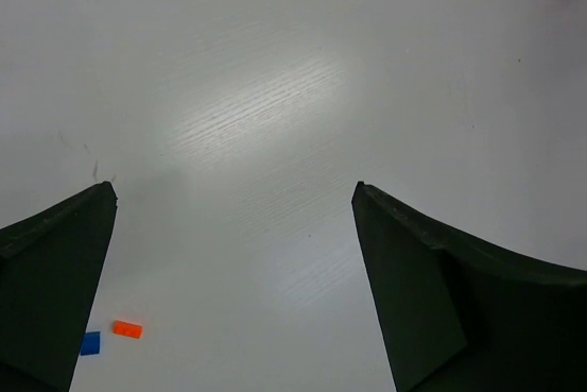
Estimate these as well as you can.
<question>What is the remaining forward travel for the fingers to reach the tiny blue lego located at column 92, row 339?</question>
<answer>approximately 1.7 cm</answer>
<question>How far should you strafe to line up with the tiny blue lego located at column 92, row 339?</question>
<answer>12.9 cm to the left</answer>
